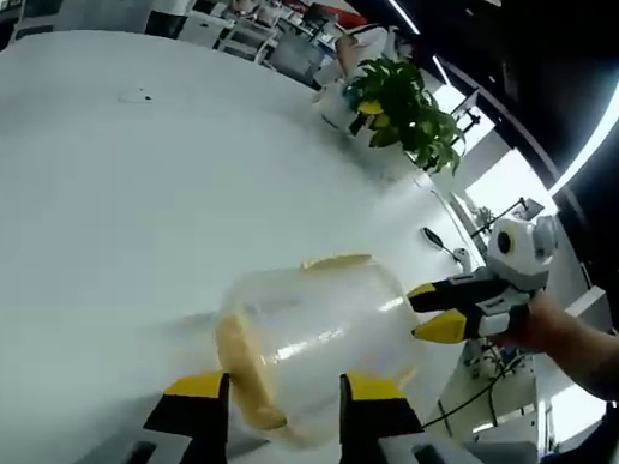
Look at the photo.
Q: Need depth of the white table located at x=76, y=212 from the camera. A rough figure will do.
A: 15 cm
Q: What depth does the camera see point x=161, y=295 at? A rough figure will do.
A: 16 cm
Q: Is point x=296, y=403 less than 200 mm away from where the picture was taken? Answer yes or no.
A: yes
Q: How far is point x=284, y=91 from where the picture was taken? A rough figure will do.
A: 73 cm
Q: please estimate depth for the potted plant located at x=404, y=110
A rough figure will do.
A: 56 cm
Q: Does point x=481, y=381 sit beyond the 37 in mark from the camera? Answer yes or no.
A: yes
